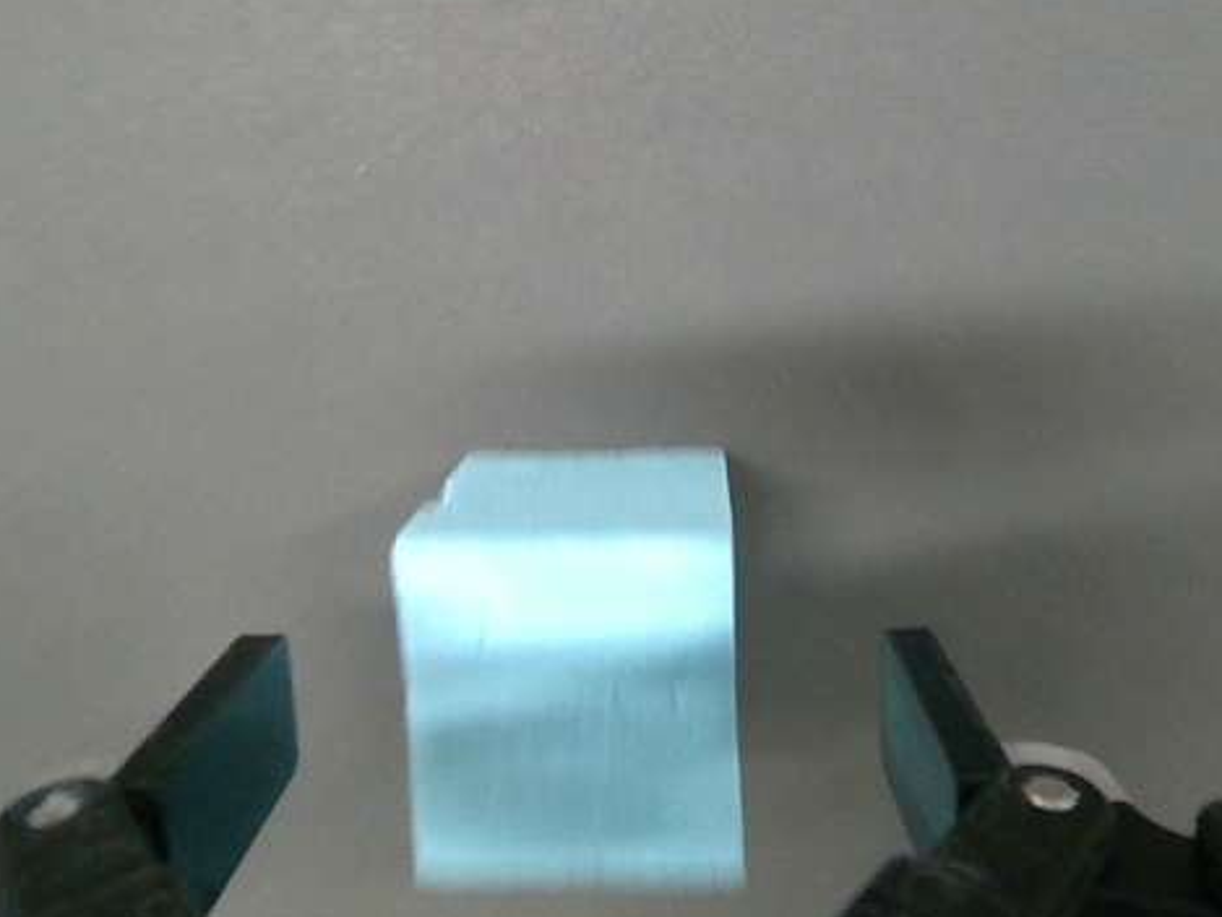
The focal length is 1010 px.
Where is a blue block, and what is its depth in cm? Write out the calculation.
Location: (561, 584)
Edges: (406, 677), (734, 666)
Span in the image = sqrt((734 - 406)^2 + (677 - 666)^2) = 328 px
Real span ≈ 5.4 cm
Depth = focal length * real span / span in the image = 1010 * 5.4 / 328 = 16.6 cm
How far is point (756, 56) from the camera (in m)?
0.211
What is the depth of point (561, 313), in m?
0.220
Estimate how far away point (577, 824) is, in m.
0.164
